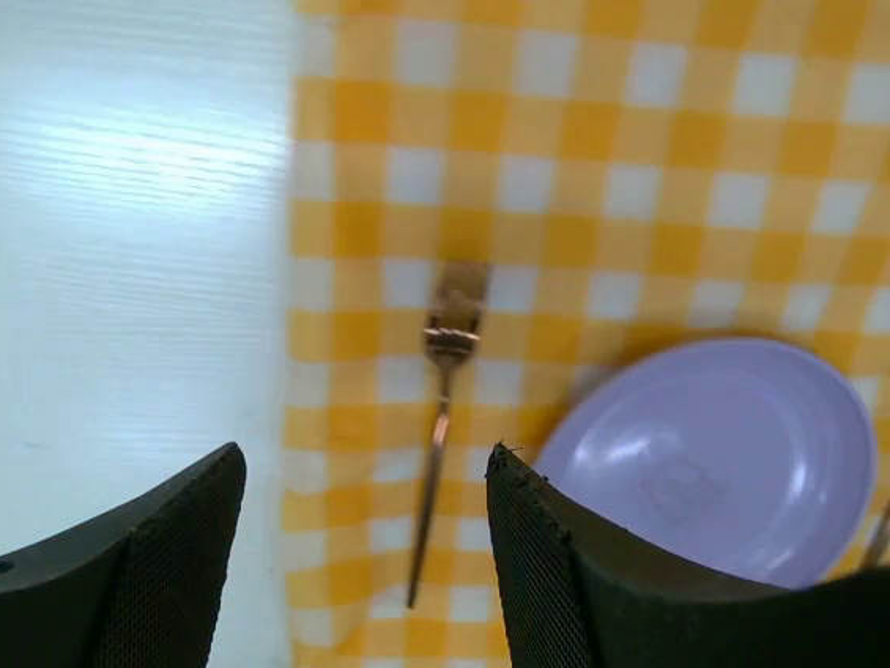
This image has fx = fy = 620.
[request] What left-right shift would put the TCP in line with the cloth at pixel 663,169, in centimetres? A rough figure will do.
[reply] right 13 cm
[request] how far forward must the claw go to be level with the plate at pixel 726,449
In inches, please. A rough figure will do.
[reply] 4 in
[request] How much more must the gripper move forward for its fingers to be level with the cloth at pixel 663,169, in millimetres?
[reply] 180 mm
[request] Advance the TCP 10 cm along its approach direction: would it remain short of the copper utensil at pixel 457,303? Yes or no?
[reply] yes
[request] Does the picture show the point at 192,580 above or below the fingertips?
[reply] below
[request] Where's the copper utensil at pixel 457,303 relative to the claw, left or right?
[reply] right
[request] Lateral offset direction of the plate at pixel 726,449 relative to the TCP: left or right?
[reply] right
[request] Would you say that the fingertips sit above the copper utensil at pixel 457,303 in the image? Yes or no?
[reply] no
